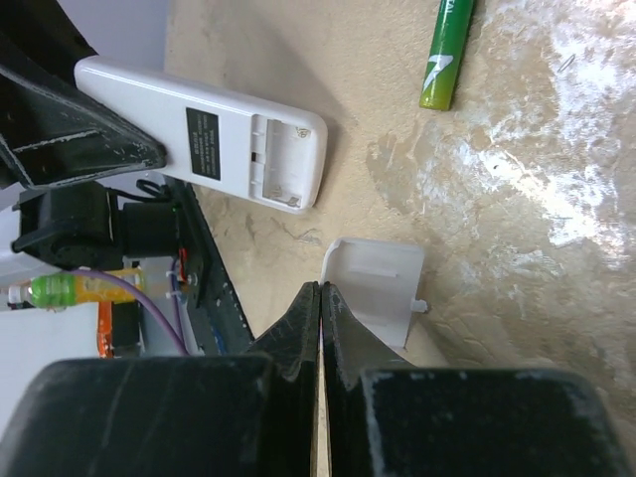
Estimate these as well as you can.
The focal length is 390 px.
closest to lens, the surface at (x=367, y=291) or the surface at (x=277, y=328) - the surface at (x=277, y=328)
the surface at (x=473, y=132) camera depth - 126 mm
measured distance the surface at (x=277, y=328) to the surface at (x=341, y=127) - 122 mm
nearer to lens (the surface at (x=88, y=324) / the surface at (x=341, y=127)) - the surface at (x=341, y=127)
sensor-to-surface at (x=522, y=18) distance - 111 mm
